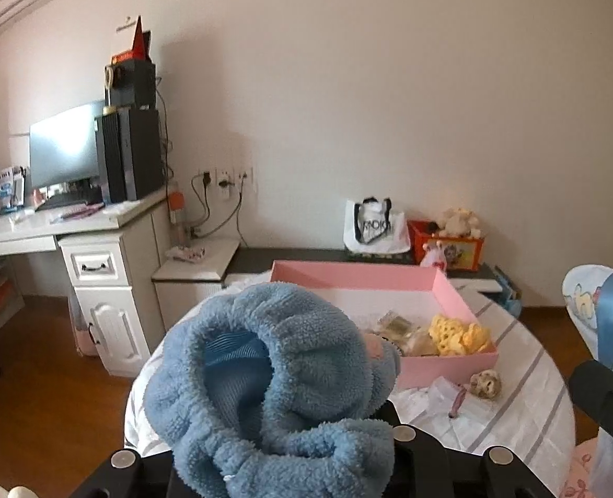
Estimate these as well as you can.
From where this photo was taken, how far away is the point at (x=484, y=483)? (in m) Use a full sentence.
The distance from the camera to the point at (x=484, y=483) is 0.05 m.
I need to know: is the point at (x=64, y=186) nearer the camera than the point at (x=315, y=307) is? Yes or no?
no
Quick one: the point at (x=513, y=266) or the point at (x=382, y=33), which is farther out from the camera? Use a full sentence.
Checking the point at (x=382, y=33) against the point at (x=513, y=266), the farther from the camera turns out to be the point at (x=513, y=266).
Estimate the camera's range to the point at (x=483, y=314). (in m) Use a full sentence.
From the viewpoint of this photo, the point at (x=483, y=314) is 0.50 m away.
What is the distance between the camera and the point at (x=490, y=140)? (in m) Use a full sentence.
The camera is separated from the point at (x=490, y=140) by 1.44 m.
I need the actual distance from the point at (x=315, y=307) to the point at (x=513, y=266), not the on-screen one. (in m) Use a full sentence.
From the point at (x=315, y=307) to the point at (x=513, y=266) it is 2.04 m.
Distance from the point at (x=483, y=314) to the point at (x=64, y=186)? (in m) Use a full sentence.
A string stretched from the point at (x=64, y=186) to the point at (x=483, y=314) would measure 1.97 m.
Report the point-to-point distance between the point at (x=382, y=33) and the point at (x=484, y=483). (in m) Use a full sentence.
The point at (x=382, y=33) and the point at (x=484, y=483) sit about 1.66 m from each other.
